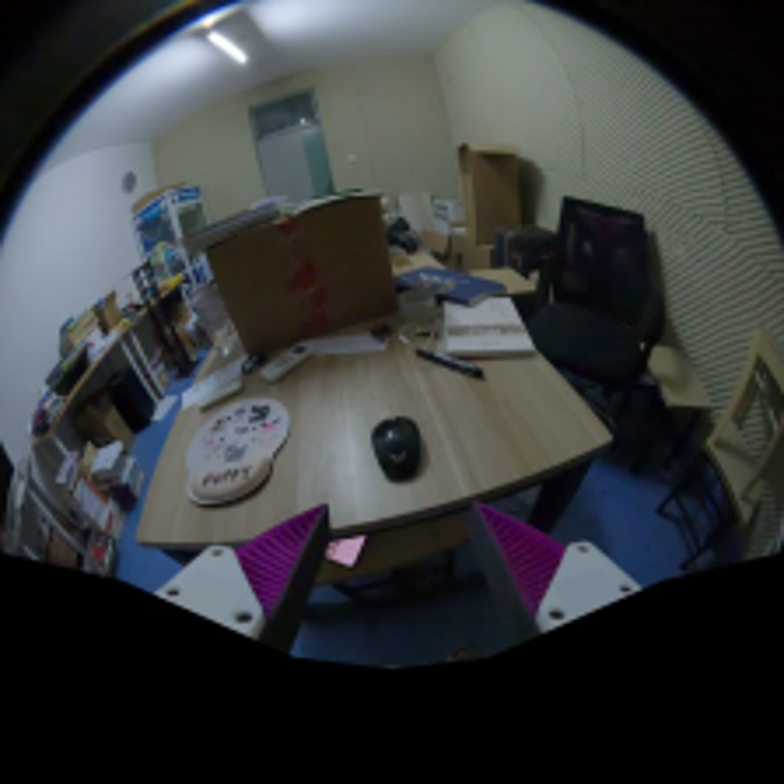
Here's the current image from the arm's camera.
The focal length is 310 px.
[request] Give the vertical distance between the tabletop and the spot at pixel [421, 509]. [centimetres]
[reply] 0.0 cm
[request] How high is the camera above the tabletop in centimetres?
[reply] 33.7 cm
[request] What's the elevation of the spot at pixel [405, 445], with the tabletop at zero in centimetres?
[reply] 3.4 cm
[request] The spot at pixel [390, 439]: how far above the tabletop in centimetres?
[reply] 3.8 cm
